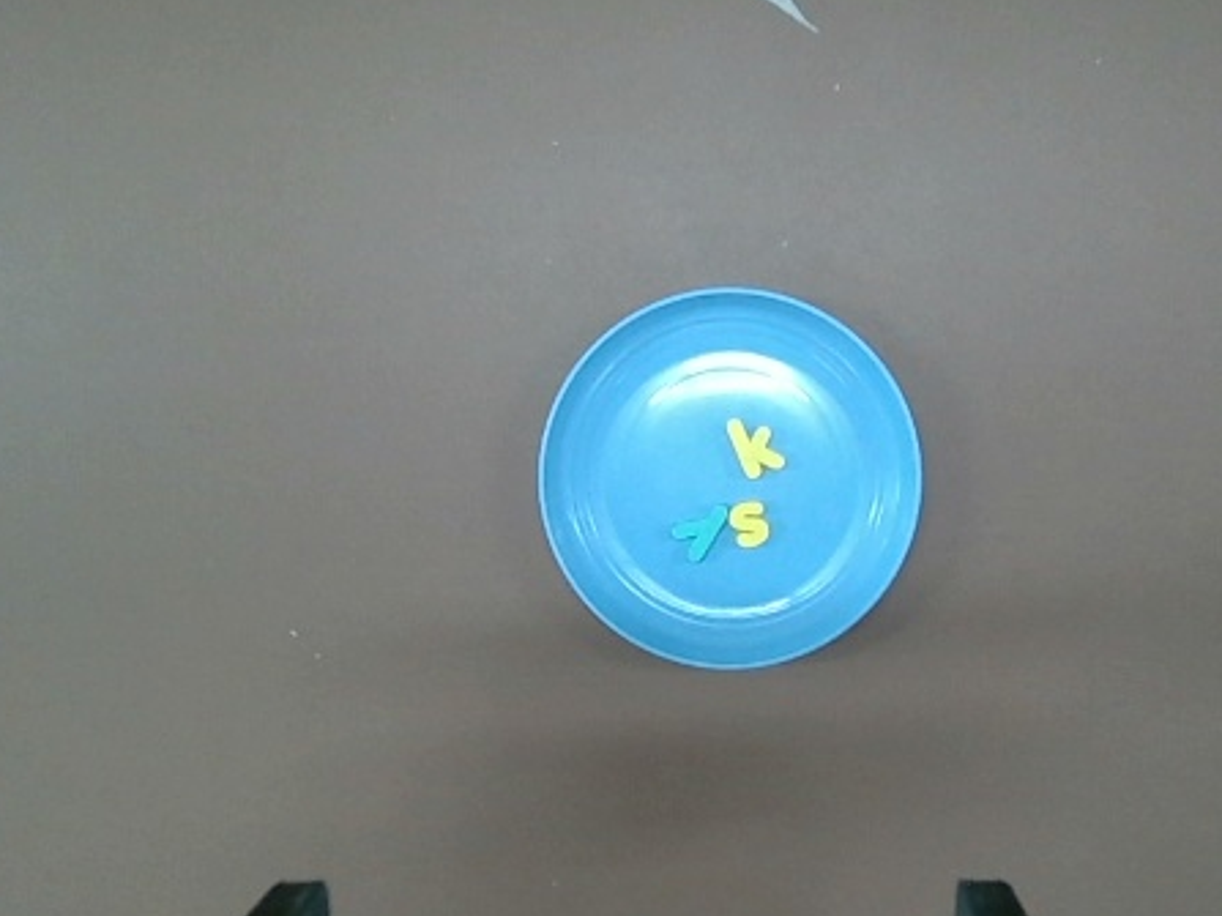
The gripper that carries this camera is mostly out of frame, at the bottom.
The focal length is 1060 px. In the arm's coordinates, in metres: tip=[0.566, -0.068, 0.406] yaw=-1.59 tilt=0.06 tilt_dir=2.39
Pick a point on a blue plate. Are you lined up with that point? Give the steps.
Blue plate: pixel (734, 466)
Going straight down, the gripper lands at: (725, 521)
Offset right in the picture ≈ 0.005 m
Offset up in the picture ≈ 0.029 m
Picture right, in the arm's axes = (cos(yaw), sin(yaw)) = (cos(-1.59), sin(-1.59)) = (-0.019, -1.000)
Picture up, in the arm's axes = (-sin(yaw), cos(yaw)) = (1.000, -0.019)
Move = offset right * picture right + offset up * picture up = 0.005 * (-0.019, -1.000) + 0.029 * (1.000, -0.019) = (0.029, -0.006) m
New position = tip + move = (0.566, -0.068) + (0.029, -0.006) = (0.595, -0.074) m
Length of the move = sqrt(0.029^2 + (-0.006)^2) = 0.030 m
Lined up (within 0.02 m)? 0.030 >= 0.02, so no
